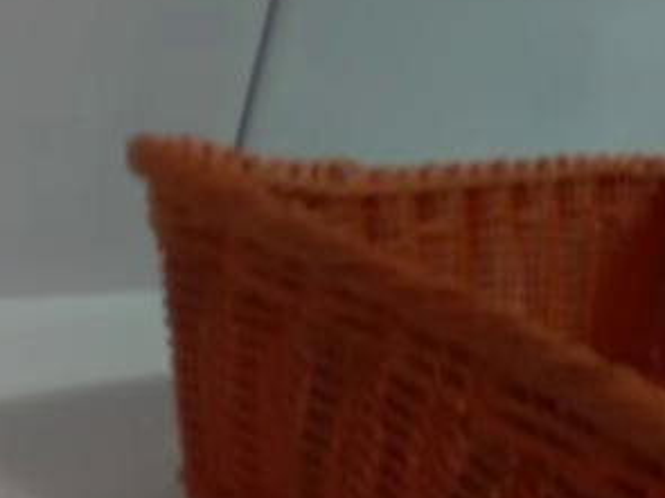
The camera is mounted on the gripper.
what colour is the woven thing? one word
Orange
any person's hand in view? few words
No, no hand visible
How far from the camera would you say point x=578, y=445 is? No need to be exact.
11 inches
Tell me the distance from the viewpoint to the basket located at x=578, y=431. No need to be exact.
11 inches
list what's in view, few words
wicker basket, grey wall, white baseboard, grey floor
